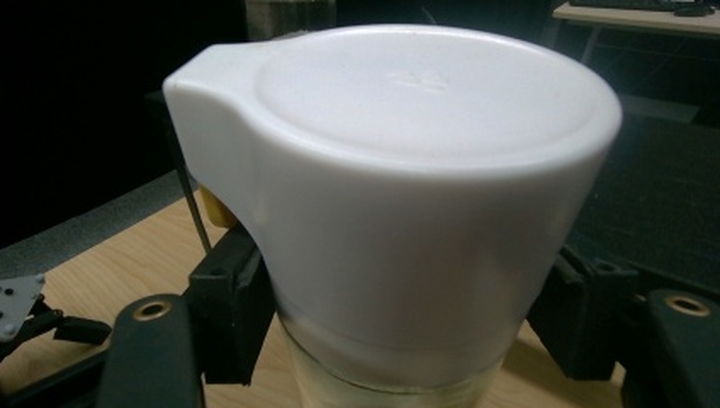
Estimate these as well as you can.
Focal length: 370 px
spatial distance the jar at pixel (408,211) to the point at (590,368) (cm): 5
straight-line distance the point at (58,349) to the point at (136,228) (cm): 17
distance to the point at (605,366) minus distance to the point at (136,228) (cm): -38
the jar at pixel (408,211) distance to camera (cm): 5
